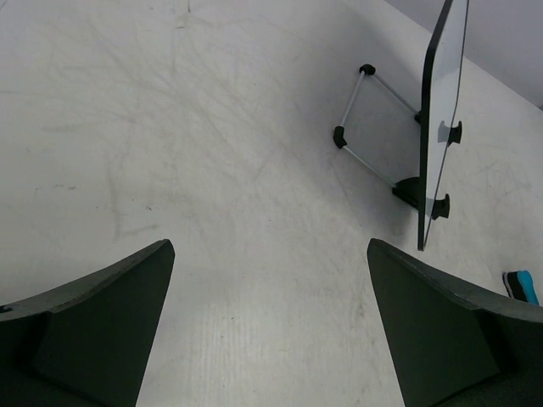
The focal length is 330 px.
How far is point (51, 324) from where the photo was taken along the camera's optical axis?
6.9 cm

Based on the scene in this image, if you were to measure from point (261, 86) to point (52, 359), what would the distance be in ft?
1.03

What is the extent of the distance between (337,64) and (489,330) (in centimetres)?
40.8

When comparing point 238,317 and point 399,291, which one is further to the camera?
point 238,317

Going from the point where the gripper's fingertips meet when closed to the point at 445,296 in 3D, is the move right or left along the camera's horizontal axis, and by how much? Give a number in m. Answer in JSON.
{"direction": "right", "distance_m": 0.045}

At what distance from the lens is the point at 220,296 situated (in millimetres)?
248

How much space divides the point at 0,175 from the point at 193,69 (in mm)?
174

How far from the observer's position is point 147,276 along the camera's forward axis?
119 millimetres

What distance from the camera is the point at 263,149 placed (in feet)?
1.03

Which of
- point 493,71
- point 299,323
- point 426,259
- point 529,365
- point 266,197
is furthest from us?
point 493,71

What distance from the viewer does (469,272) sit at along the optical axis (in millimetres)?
426

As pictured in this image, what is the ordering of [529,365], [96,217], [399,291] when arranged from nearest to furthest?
[529,365] → [399,291] → [96,217]

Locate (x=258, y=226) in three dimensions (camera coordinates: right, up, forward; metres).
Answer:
(-0.013, -0.015, 0.284)

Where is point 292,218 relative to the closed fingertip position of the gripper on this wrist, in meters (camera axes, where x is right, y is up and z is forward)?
(0.019, 0.008, 0.157)

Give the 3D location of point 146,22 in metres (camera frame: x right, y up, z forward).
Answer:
(-0.111, 0.163, 0.289)

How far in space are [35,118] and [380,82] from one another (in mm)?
403

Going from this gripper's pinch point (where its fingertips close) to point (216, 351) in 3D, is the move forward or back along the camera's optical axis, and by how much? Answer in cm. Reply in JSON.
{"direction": "forward", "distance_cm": 8.5}

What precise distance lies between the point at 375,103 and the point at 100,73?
12.72 inches

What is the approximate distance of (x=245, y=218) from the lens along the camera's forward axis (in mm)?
281

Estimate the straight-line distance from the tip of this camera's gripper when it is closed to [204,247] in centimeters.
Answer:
11.7

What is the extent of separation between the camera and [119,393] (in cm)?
9.9

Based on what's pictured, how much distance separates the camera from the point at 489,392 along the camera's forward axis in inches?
2.72

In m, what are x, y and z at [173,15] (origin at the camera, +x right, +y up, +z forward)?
(-0.093, 0.179, 0.306)

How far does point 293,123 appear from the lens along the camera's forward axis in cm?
34.5

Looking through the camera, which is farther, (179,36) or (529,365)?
(179,36)

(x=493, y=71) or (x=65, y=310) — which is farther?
(x=493, y=71)

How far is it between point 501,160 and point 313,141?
438 millimetres
